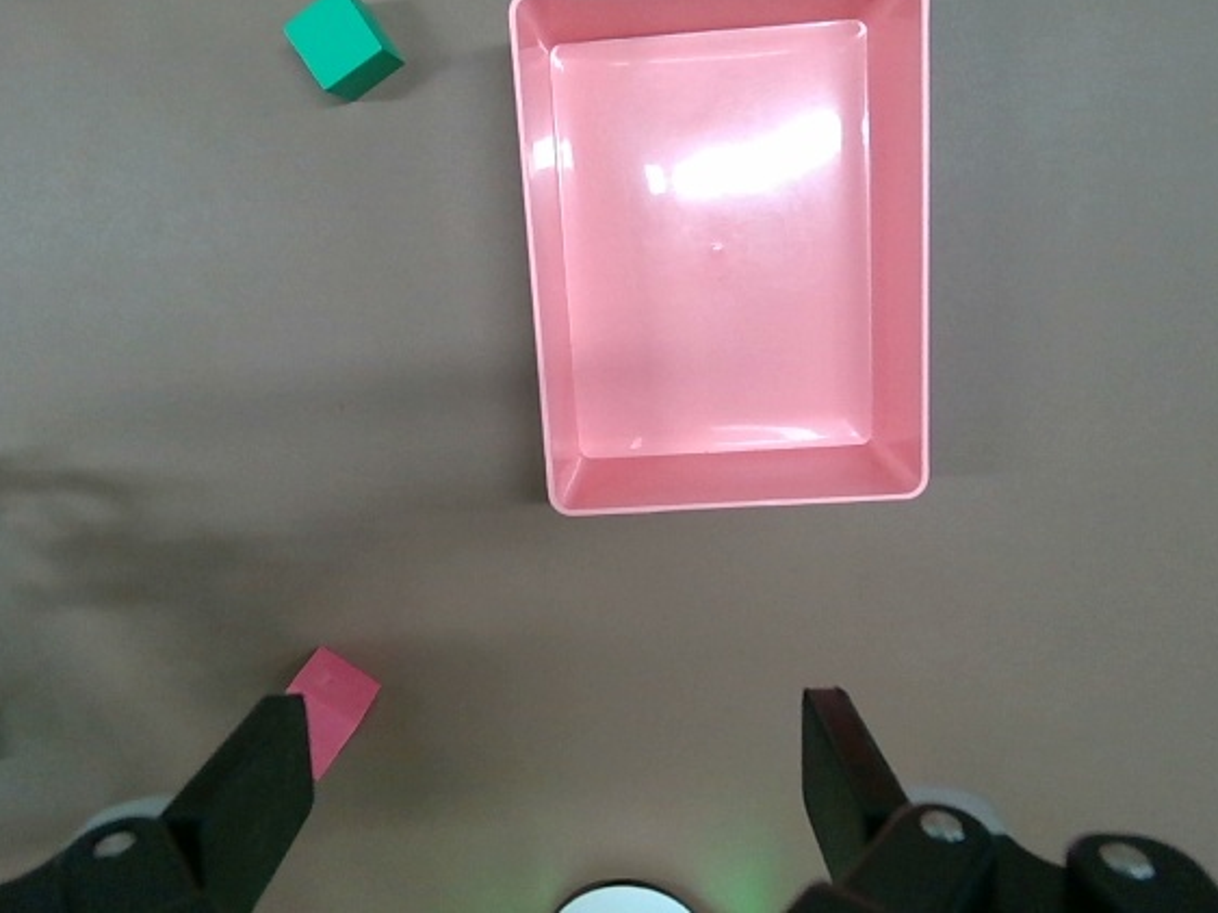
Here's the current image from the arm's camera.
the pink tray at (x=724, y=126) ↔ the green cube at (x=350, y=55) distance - 10 in
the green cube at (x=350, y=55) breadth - 2 in
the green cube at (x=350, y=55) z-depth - 21 in
